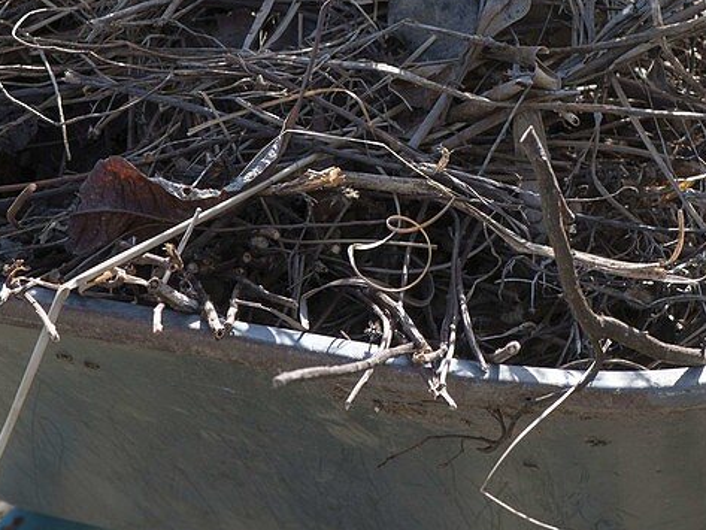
<question>how far is the dead leaf @ (x=126, y=205) from the small grey stone @ (x=435, y=6) in real life</question>
<answer>0.21 m.</answer>
<question>Depth estimate for the dead leaf @ (x=126, y=205), please.</question>
<answer>1.24 m.</answer>
<question>Are the camera and the small grey stone separated by more than 0.67 m? Write 1 for yes and 0 for no.</question>
<answer>1</answer>
<question>Report the depth value at the spot at (x=484, y=523).</question>
<answer>1.29 m.</answer>
<question>please estimate depth for the spot at (x=412, y=506)</question>
<answer>1.29 m.</answer>
<question>Tell me the distance from the viewpoint to the spot at (x=288, y=494).</question>
<answer>1.32 m.</answer>
<question>Where along the depth axis is the spot at (x=390, y=33), counting from the camera?</question>
<answer>1.33 m.</answer>
<question>Find the real distance, not the image one, between the spot at (x=390, y=33) and the spot at (x=484, y=523).</question>
<answer>0.27 m.</answer>
